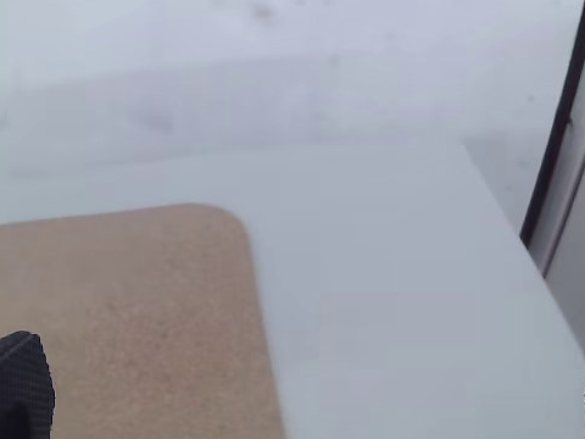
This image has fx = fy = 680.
point 198,303 depth (from camera) (centimetres) = 39.7
farthest of point 560,292 and point 199,235 = point 560,292
lens-to-point 56,14 distance (centimetres) = 57.2
camera distance point 148,88 minus point 477,277 (centimetres) = 24.7
distance camera to point 161,156 (centimetres) = 72.7
3D dist point 198,303 to point 148,88 (centimetres) = 33.5
